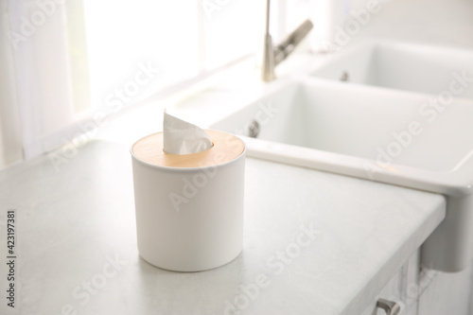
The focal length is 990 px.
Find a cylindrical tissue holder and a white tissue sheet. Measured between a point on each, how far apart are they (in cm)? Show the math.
Cylindrical tissue holder: pixel (189, 202), depth ~ 113.5 cm
White tissue sheet: pixel (183, 136), depth ~ 117.1 cm
Offset across the image ~ 7.7 cm
Depth offset = 117.1 - 113.5 = 3.6 cm
Total distance = sqrt(offset across the image**2 + depth offset**2) = sqrt(7.7**2 + 3.6**2) = 8.5 cm
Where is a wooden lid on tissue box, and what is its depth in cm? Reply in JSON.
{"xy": [195, 160], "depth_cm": 115.3}
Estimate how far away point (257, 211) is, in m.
1.331
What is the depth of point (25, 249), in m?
1.233
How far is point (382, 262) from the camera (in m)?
1.197
